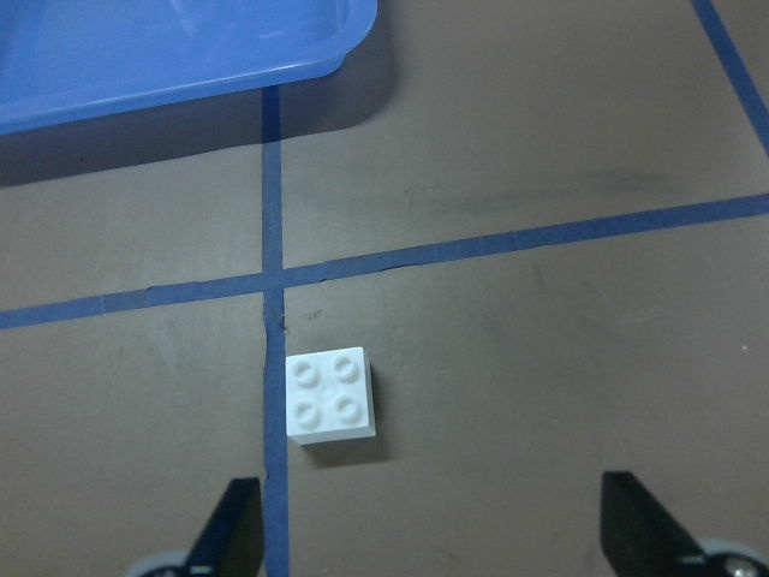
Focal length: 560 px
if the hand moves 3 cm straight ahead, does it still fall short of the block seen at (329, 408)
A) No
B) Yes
B
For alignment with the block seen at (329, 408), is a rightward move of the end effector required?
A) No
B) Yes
A
